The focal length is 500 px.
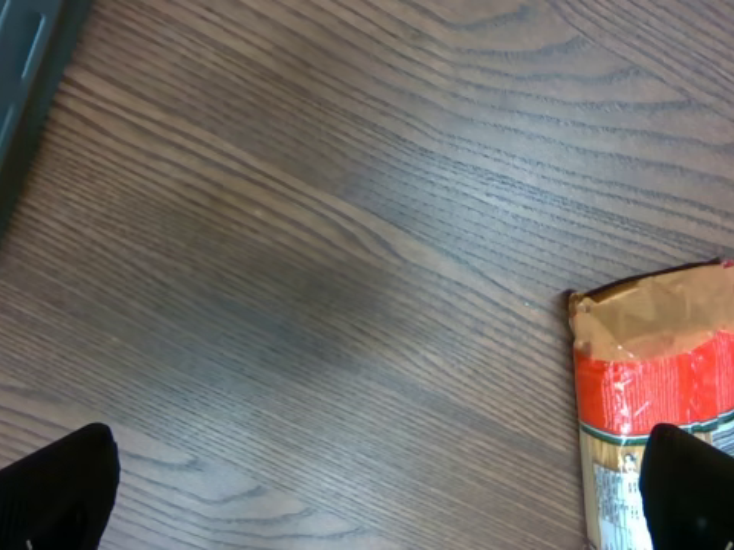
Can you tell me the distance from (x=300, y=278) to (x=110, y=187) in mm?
103

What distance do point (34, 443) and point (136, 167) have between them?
0.162 m

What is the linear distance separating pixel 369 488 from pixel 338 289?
0.115 m

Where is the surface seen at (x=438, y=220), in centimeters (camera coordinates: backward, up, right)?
(-25.2, 2.7, 3.6)

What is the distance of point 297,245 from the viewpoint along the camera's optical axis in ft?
0.827

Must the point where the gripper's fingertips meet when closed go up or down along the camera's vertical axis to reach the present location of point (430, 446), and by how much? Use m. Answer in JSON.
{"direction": "down", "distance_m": 0.061}

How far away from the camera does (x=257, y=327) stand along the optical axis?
0.851 feet

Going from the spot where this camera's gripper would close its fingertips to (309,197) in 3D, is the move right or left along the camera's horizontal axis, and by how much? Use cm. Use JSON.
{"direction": "left", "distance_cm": 2.9}

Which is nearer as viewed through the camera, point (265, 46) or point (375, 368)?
point (265, 46)

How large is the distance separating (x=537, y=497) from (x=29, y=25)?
0.327 meters

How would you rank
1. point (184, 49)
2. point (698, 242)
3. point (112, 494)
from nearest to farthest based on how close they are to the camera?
point (112, 494), point (184, 49), point (698, 242)

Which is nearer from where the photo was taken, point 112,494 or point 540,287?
point 112,494

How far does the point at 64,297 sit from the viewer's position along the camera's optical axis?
25.4 cm

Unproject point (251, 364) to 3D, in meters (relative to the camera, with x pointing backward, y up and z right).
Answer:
(-0.263, -0.047, -0.061)

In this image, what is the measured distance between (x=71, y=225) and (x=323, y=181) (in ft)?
0.419

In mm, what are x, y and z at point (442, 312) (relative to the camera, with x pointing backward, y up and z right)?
(-261, -20, 40)

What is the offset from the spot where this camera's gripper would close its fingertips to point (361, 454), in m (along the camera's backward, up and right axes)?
(-0.179, -0.065, -0.003)

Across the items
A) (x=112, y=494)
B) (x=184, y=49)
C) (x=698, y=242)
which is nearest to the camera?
(x=112, y=494)

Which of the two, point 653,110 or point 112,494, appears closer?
point 112,494

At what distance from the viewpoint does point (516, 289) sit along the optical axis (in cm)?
25.9

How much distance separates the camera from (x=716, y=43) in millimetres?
239

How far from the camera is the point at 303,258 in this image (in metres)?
0.254

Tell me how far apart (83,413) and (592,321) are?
0.887 feet

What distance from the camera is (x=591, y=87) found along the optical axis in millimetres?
242

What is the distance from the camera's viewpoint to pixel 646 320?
23.8cm

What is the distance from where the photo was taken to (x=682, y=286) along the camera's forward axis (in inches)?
9.70

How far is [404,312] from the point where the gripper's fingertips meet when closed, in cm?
16.7
